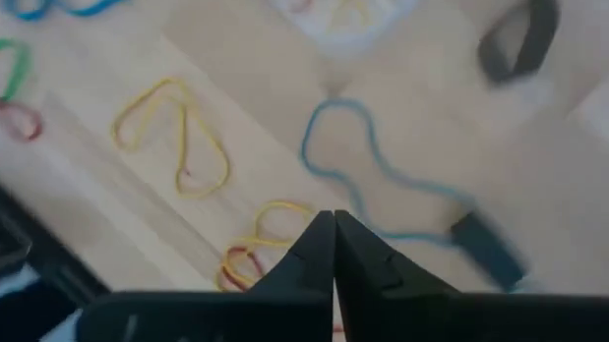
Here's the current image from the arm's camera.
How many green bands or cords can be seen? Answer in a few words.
Just one
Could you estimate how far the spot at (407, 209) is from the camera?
~220 millimetres
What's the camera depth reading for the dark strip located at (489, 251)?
~216 millimetres
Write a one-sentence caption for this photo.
Thin, colourful cords or bands lie scattered across a pale surface in a blurry view from above a black gripper.
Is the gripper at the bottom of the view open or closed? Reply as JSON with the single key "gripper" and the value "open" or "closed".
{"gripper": "closed"}
